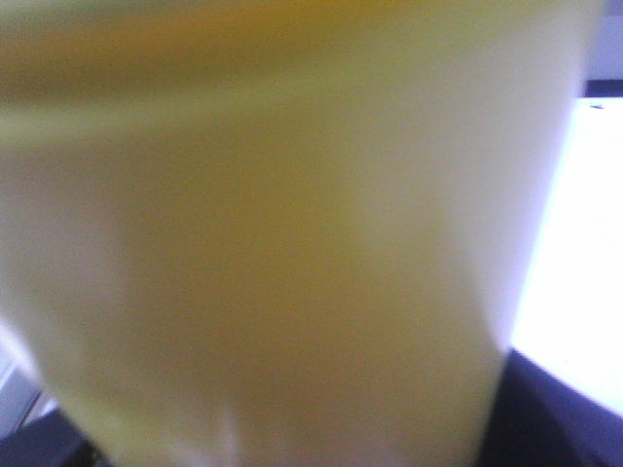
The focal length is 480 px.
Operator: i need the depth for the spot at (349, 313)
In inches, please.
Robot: Looks like 2.9 in.
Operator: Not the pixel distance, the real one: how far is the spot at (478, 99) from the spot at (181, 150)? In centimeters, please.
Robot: 6.8 cm
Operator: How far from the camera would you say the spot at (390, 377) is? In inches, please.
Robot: About 3.4 in from the camera.
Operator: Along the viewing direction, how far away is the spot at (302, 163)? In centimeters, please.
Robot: I'd estimate 8.9 cm.
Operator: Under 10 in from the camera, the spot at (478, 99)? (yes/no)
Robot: yes
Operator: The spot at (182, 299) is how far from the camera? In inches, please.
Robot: Roughly 2.9 in from the viewpoint.
